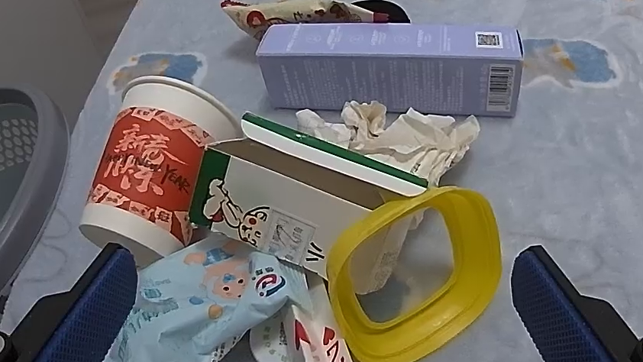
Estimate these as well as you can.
Input: In the picture, is moving to the snack wrapper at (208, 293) from the centre a move away from or towards the left edge?
Output: towards
Input: If you crop this photo from the top edge downward, is the red-and-white paper cup the last of the two to be cut away, compared with the snack wrapper?
Output: no
Input: Counting pixel rows from the top of the image, which of the red-and-white paper cup or the snack wrapper has the lower row index?
Output: the red-and-white paper cup
